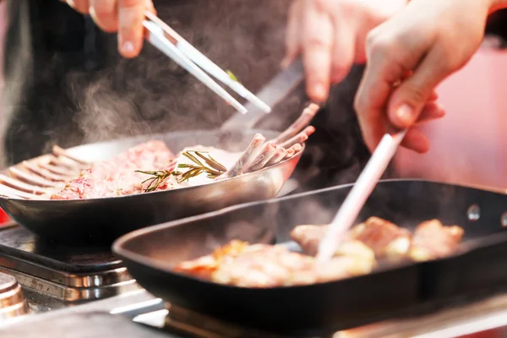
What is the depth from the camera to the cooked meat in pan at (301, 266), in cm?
103.8
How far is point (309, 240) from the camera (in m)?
1.076
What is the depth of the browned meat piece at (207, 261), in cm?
102.6
